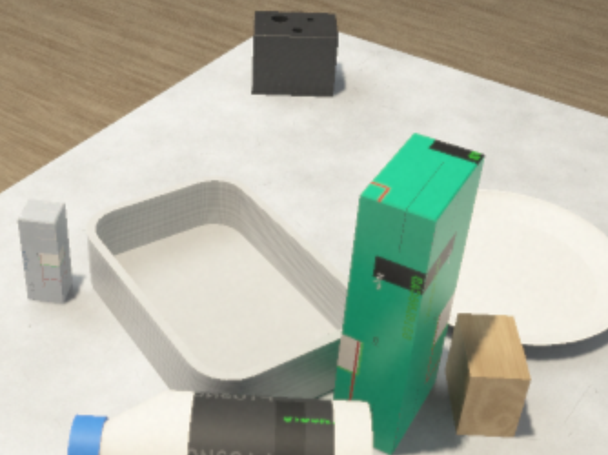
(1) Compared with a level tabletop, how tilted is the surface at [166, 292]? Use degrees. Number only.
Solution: 0
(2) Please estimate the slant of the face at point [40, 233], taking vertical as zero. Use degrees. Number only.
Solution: 0
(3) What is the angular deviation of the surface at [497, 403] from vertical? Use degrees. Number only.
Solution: 0
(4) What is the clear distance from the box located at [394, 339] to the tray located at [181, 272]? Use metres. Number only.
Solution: 0.004
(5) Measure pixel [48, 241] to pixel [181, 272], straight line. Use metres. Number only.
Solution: 0.083
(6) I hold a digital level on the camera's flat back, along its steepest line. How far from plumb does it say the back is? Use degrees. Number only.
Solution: 37
